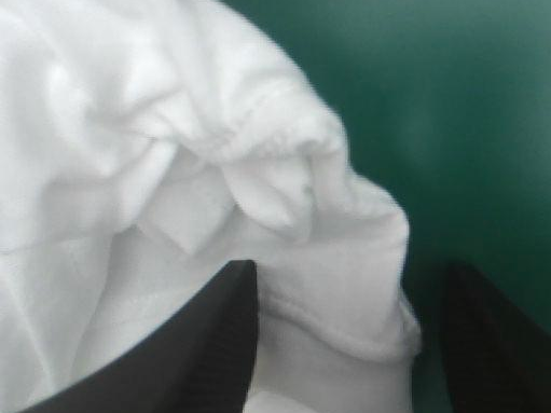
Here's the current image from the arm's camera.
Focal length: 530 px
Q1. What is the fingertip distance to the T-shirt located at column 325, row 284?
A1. Distance is 8 millimeters.

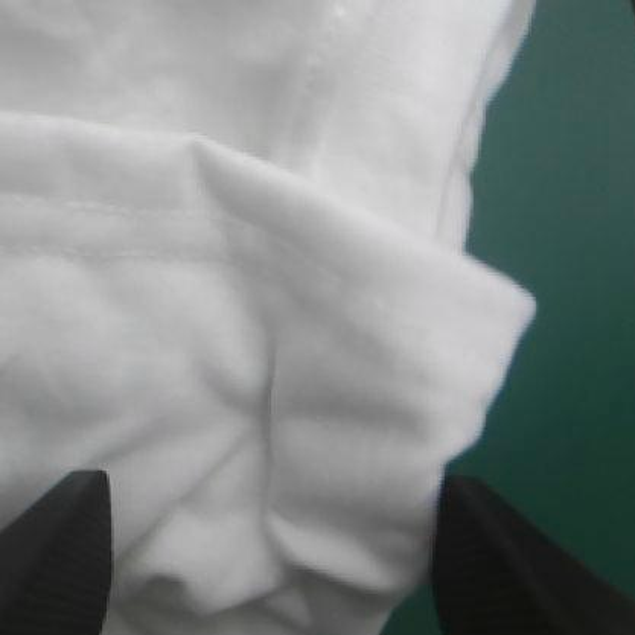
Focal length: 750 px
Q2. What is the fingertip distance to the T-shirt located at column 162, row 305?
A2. Distance is 43 millimeters.

